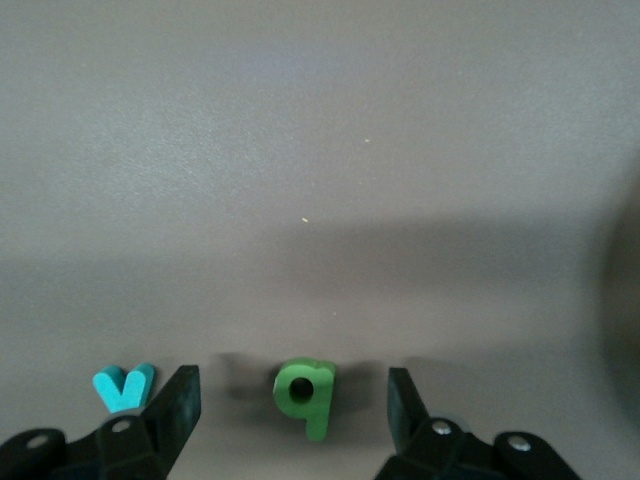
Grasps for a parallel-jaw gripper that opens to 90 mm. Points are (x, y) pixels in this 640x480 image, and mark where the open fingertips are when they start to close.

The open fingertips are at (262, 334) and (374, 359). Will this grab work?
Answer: No

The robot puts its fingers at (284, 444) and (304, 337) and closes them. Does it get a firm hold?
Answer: Yes

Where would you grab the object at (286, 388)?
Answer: [[249, 389], [357, 402]]

